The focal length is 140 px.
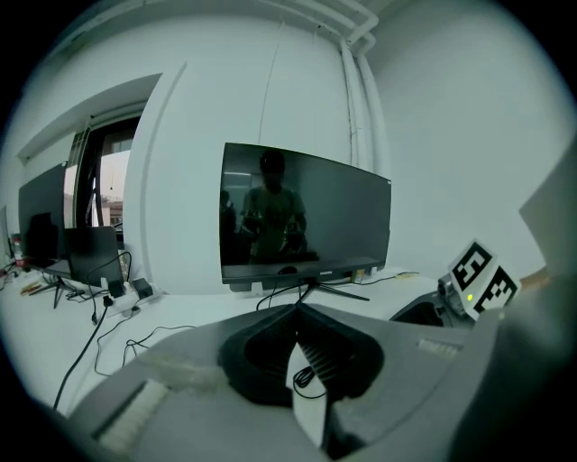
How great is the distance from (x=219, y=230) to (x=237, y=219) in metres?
0.052

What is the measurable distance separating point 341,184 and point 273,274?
335 millimetres

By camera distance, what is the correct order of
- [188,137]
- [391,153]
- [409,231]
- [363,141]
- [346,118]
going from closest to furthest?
[188,137] → [363,141] → [346,118] → [409,231] → [391,153]

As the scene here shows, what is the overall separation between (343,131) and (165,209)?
3.125ft

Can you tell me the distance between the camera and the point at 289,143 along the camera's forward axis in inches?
21.64

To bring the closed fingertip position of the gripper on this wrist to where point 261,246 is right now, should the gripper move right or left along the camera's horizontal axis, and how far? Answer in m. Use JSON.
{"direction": "left", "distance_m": 0.083}

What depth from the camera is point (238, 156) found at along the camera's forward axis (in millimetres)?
297

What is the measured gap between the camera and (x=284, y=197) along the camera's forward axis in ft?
1.133

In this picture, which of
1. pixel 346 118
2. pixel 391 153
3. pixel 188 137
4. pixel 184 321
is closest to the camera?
pixel 184 321

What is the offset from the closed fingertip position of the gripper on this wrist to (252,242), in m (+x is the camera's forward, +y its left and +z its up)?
(0.225, 0.105, 0.031)

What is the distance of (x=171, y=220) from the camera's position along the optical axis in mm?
420

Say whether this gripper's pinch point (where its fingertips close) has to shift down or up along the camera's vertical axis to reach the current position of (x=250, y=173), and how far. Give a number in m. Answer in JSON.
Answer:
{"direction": "up", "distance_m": 0.201}

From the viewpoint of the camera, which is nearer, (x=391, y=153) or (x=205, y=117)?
(x=205, y=117)

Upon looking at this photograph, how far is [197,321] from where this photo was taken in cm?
28.4

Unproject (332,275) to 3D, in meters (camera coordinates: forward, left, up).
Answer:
(0.570, -0.180, -0.186)

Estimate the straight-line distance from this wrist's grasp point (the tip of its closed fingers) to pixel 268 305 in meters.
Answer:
0.348

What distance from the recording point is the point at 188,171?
42.2cm

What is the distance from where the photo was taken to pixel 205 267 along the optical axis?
18.86 inches

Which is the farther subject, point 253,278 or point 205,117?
point 205,117

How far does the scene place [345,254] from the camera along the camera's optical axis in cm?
43.1

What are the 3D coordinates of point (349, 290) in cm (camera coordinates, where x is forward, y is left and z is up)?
(50.1, -23.4, -22.9)

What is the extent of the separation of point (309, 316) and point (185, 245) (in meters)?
0.557

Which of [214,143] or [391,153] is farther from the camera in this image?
[391,153]

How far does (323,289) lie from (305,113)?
82.6cm

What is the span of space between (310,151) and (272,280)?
1.923 ft

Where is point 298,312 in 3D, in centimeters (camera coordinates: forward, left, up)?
(9.7, -0.6, -6.1)

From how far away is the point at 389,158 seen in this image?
0.769 meters
